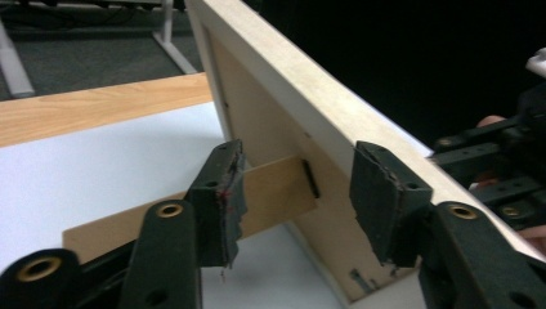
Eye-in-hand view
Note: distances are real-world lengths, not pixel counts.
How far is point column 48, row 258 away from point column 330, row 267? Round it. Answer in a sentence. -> Going straight from point column 48, row 258 to point column 330, row 267 covers 9 inches.
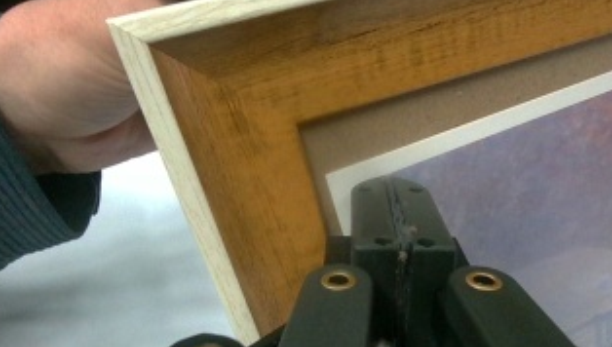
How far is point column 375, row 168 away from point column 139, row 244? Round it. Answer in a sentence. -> Going straight from point column 375, row 168 to point column 139, row 244 covers 9 inches.
